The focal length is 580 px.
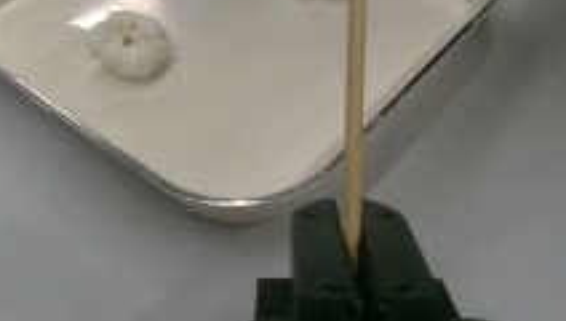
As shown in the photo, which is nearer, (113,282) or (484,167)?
(113,282)

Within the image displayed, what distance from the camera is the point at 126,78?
188mm

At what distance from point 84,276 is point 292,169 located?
6.3cm

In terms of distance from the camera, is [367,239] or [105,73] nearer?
[367,239]

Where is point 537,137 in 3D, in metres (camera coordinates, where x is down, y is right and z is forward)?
(-0.007, 0.077, 0.176)

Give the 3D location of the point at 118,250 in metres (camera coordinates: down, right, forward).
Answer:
(0.023, -0.043, 0.149)

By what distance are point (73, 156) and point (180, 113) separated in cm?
3.4

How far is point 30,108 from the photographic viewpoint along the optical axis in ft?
0.597

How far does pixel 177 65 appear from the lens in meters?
0.192

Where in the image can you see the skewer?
[353, 68]

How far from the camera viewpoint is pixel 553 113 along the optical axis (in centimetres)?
18.2

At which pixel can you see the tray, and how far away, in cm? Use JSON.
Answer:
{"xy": [228, 207], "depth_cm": 13.7}

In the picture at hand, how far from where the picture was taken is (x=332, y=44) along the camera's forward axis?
20.0 cm

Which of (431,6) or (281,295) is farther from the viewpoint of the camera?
(431,6)

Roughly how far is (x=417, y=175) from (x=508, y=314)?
0.152 ft

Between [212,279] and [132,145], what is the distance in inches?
1.97

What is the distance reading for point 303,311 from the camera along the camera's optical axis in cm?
7.5

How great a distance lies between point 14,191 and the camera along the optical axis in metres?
0.161

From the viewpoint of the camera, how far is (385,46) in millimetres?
199
